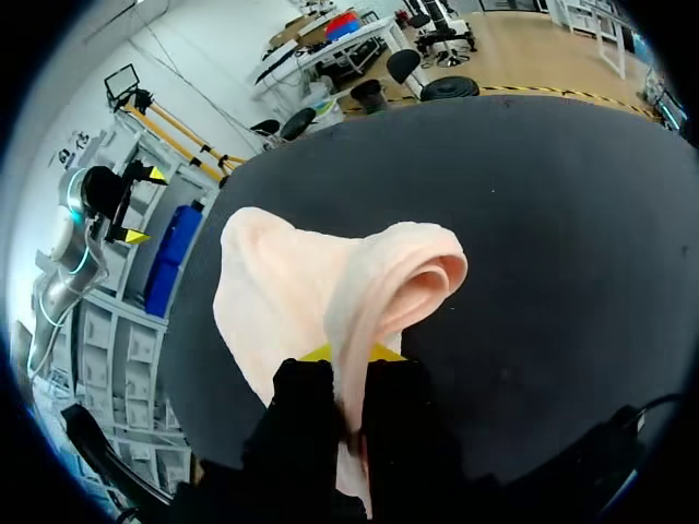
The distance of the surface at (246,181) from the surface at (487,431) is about 59 cm.
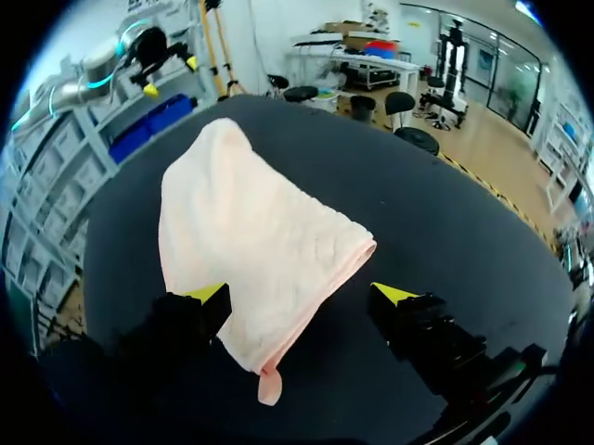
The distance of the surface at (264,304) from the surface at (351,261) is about 7 cm.
